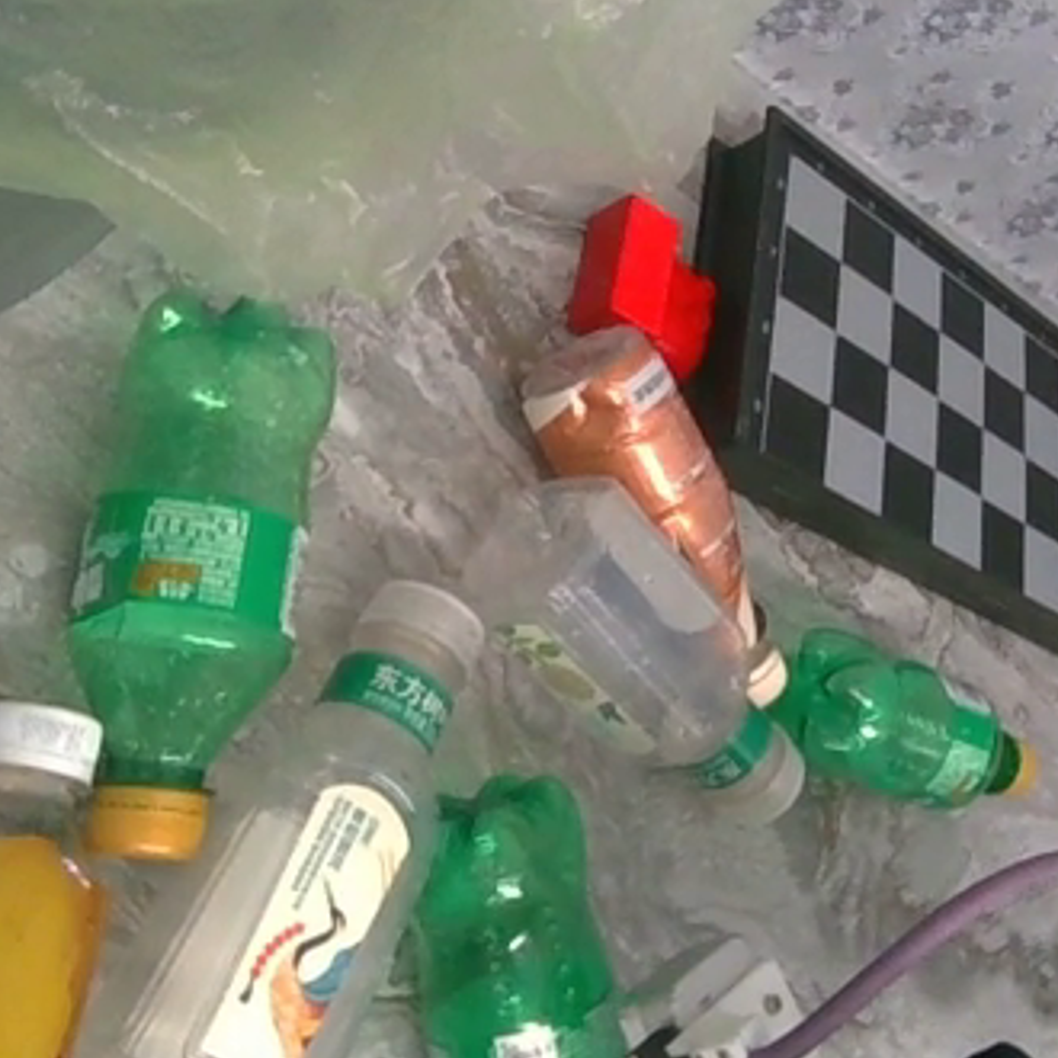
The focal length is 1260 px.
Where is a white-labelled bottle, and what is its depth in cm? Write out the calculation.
Position in the image: (581, 588)
Opposite edges: (581, 714), (713, 597)
Apparent span = sqrt((713 - 581)^2 + (714 - 597)^2) = 176 px
True span ≈ 6.3 cm
Distance from the camera = focal length * true span / apparent span = 1260 * 6.3 / 176 = 45.1 cm
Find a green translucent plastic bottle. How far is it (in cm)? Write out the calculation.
Position in the image: (190, 559)
Opposite edges: (82, 562), (291, 597)
Apparent span = sqrt((291 - 82)^2 + (597 - 562)^2) = 212 px
True span ≈ 5.6 cm
Distance from the camera = focal length * true span / apparent span = 1260 * 5.6 / 212 = 33.3 cm
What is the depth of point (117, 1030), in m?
0.309
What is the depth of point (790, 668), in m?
0.538
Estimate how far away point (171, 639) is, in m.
0.334
